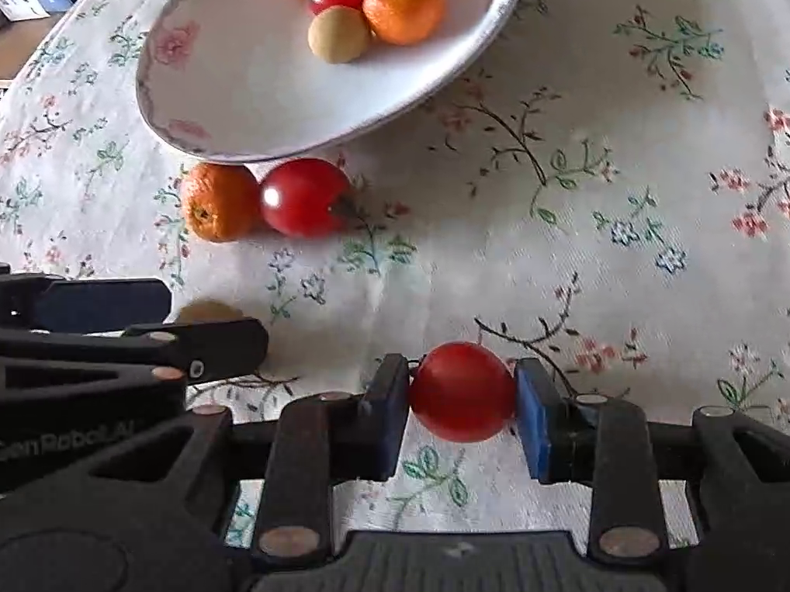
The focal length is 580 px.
which is deeper the white floral plate located at (230, 84) or the red tomato located at (459, 389)
The white floral plate.

